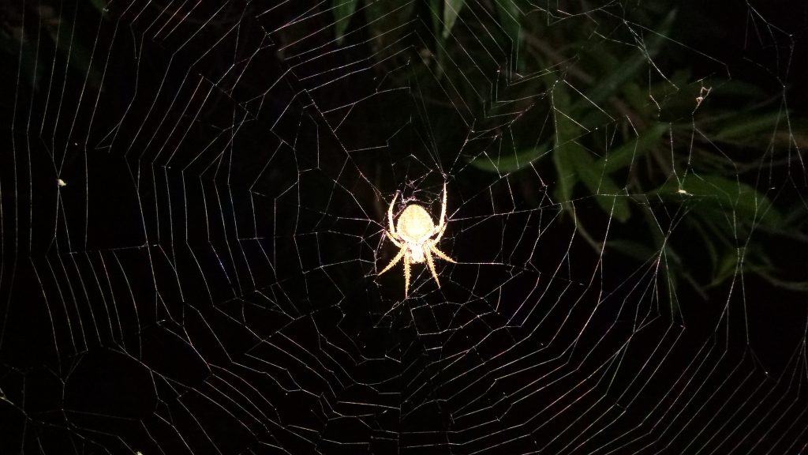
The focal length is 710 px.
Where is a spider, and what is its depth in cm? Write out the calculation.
Position in the image: (416, 238)
Edges: (405, 297), (444, 183)
Size in the image = sqrt((444 - 405)^2 + (297 - 183)^2) = 120 px
Real size: about 3.9 cm
Depth = focal length * real size / size in the image = 710 * 3.9 / 120 = 23.1 cm
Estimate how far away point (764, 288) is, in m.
0.18
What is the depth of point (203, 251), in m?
0.18
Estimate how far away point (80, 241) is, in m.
0.17
